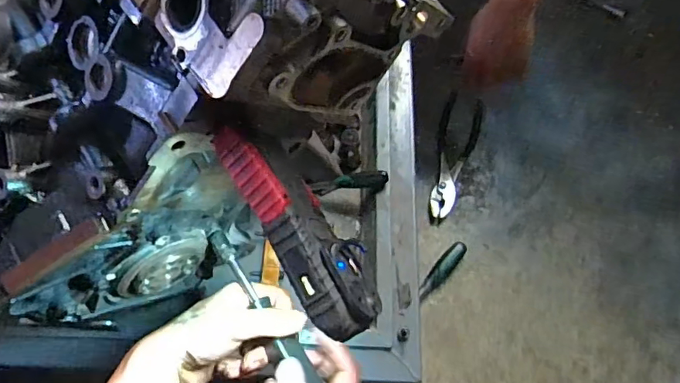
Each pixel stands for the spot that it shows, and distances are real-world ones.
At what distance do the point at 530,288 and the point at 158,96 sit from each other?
0.64m

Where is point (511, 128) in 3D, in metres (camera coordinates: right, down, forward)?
(0.294, -0.108, 0.874)

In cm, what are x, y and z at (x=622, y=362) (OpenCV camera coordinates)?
(41.0, 24.9, 73.8)

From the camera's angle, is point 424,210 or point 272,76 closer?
point 272,76

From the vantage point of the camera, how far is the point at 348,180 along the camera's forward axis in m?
0.66

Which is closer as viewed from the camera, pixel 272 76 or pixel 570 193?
pixel 272 76

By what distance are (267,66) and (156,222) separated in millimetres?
180

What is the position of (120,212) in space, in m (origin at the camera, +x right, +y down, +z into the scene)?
(-0.159, 0.015, 0.368)

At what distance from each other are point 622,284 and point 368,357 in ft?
1.58

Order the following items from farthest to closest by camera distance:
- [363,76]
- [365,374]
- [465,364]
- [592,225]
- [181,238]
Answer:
[592,225], [465,364], [365,374], [181,238], [363,76]

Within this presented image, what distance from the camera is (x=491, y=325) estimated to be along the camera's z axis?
76.0cm

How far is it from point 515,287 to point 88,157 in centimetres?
62.8

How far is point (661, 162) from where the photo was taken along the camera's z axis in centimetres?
85.2

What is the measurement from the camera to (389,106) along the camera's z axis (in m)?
0.70

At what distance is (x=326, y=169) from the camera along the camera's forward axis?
26.72 inches

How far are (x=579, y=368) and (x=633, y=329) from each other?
0.12 meters

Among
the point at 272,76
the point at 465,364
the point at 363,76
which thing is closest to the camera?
the point at 272,76

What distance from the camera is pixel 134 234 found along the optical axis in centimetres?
40.3

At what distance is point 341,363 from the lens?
1.335ft

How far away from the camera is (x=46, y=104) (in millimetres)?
396

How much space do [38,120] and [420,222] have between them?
57.0 centimetres

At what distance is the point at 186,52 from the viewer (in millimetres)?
313

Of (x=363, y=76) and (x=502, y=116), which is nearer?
(x=363, y=76)
